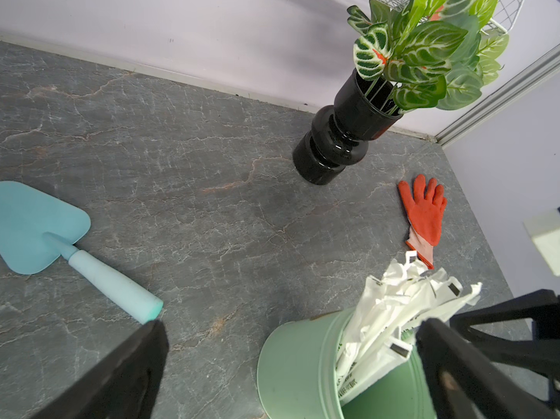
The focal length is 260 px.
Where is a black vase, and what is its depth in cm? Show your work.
Location: (350, 123)
Edge pixels: (321, 108), (367, 148)
Size in the image = sqrt((367 - 321)**2 + (148 - 108)**2) = 61 px
True size ~ 9.3 cm
Distance = focal length * true size / size in the image = 260 * 9.3 / 61 = 39.6 cm
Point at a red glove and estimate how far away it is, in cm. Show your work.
Location: (424, 206)
Edge pixels: (420, 174), (432, 262)
Size in the image = sqrt((432 - 420)**2 + (262 - 174)**2) = 89 px
True size ~ 20.0 cm
Distance = focal length * true size / size in the image = 260 * 20.0 / 89 = 58.4 cm
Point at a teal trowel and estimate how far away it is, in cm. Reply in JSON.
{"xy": [32, 224], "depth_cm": 26.7}
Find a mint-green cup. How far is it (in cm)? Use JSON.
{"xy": [298, 394], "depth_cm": 22.4}
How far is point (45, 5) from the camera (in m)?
0.35
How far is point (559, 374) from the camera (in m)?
0.15
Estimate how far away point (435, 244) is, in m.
0.55
